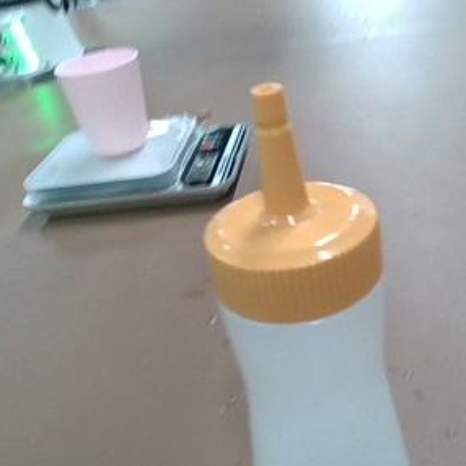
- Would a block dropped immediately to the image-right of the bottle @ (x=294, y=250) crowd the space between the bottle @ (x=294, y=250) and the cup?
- no
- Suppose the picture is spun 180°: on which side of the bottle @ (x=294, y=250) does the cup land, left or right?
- right
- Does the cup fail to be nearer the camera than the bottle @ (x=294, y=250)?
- yes
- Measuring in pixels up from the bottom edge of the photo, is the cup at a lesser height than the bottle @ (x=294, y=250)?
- no
